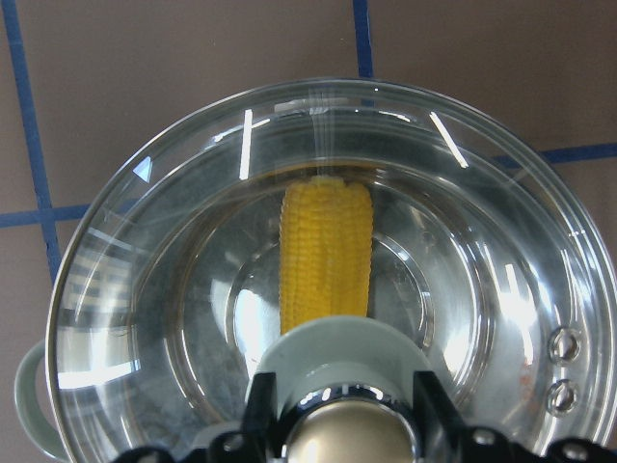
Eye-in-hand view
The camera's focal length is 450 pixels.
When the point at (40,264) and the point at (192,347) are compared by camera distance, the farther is the point at (40,264).
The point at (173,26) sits 30.6 cm from the camera.
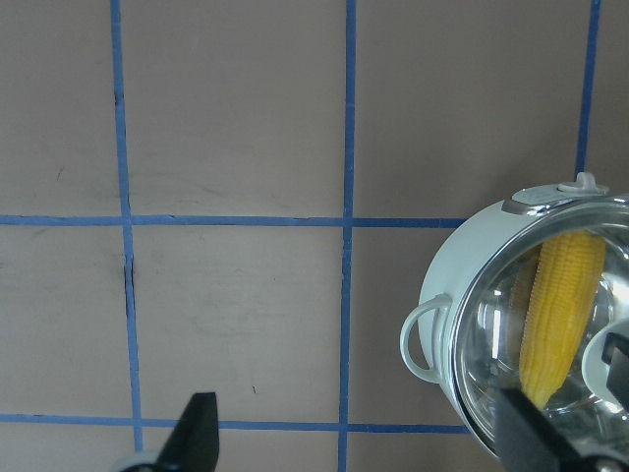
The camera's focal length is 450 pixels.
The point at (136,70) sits 47.2 cm from the camera.
